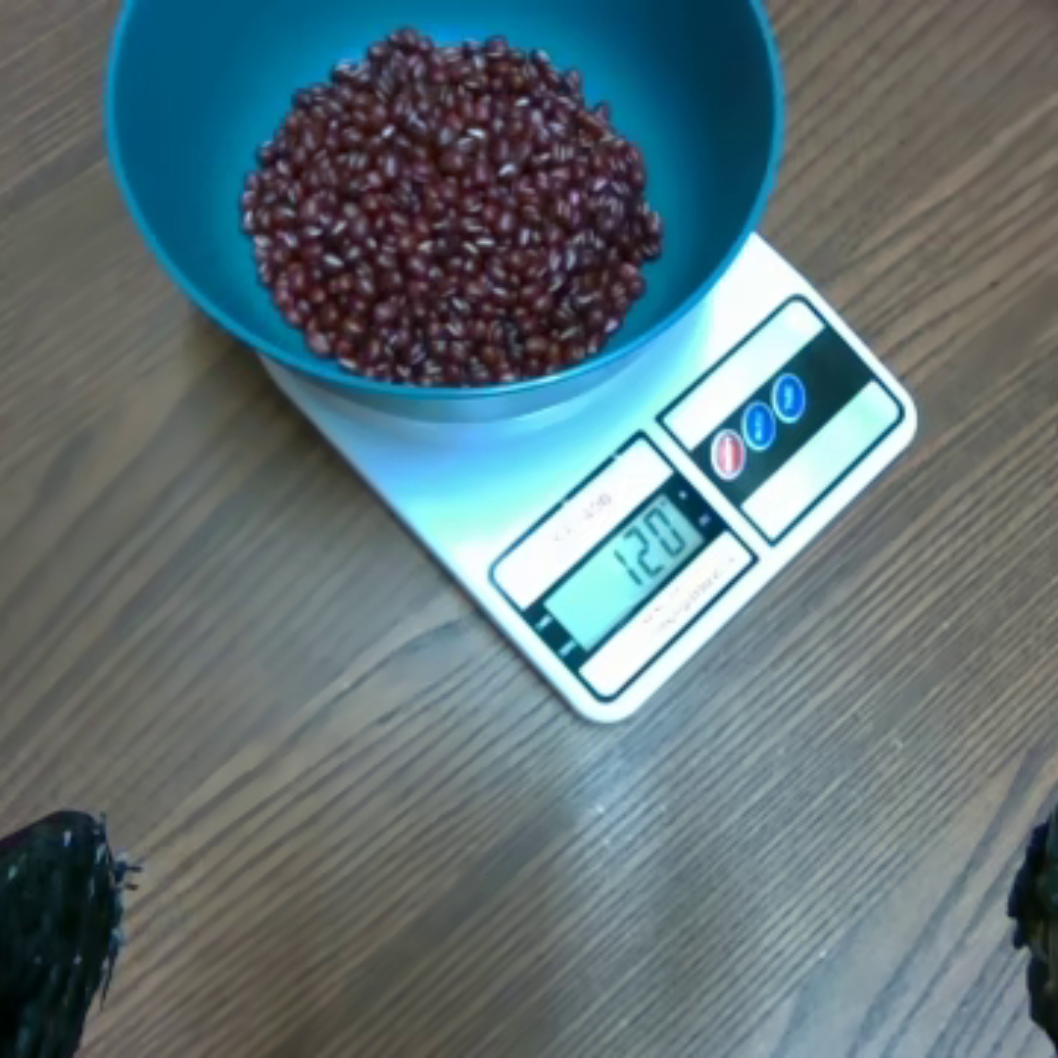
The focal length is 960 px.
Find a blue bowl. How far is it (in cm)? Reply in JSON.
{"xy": [439, 183], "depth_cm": 27.9}
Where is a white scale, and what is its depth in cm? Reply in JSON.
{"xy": [674, 521], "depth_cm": 29.9}
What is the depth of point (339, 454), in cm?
29.6
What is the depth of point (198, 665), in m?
0.296
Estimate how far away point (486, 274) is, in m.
0.276
